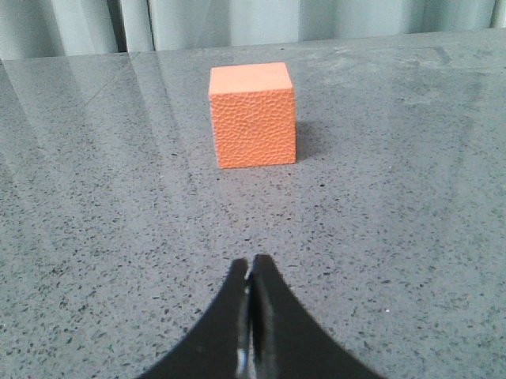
claw tip to the orange cube at (251, 99) distance: 17 cm
